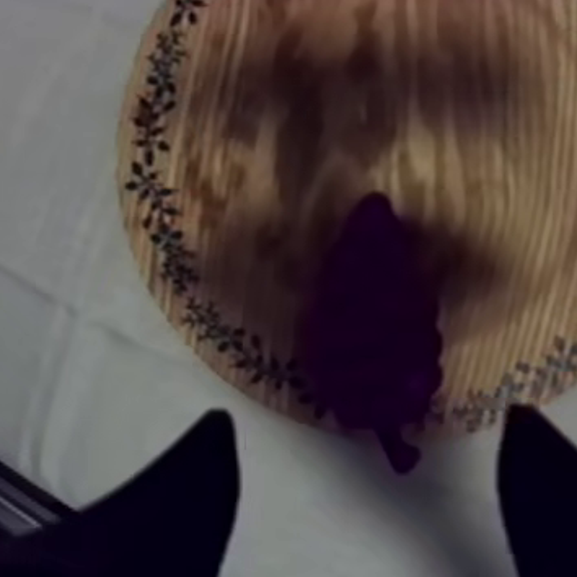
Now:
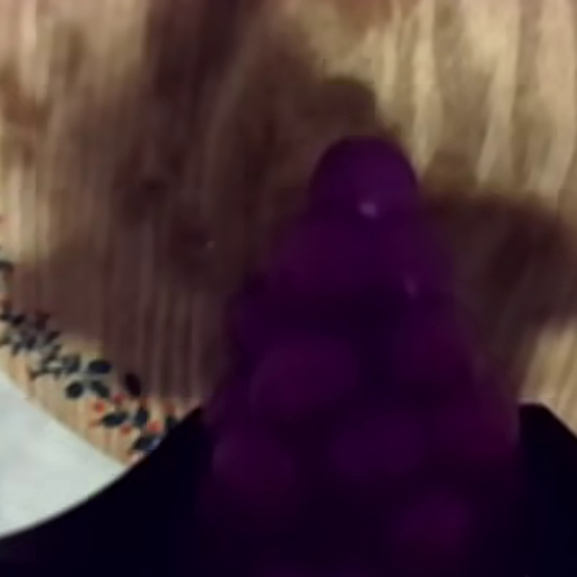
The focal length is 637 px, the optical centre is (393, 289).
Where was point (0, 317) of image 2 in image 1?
[187, 306]
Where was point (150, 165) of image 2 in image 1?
[275, 230]
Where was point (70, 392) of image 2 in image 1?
[220, 348]
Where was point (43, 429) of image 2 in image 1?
[196, 382]
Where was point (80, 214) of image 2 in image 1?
[238, 253]
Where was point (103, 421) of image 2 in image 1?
[236, 364]
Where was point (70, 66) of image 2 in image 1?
[237, 183]
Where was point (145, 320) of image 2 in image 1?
[267, 306]
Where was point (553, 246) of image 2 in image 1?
[462, 261]
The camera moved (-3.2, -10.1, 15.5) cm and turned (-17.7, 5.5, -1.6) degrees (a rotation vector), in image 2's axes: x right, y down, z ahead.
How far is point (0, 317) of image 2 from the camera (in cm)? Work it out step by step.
Same point in image 1: (187, 306)
Lens distortion: too large to triangulate
Depth ≈ 15.1 cm
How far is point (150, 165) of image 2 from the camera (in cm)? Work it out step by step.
Same point in image 1: (275, 230)
Lens distortion: too large to triangulate
Depth ≈ 14.1 cm
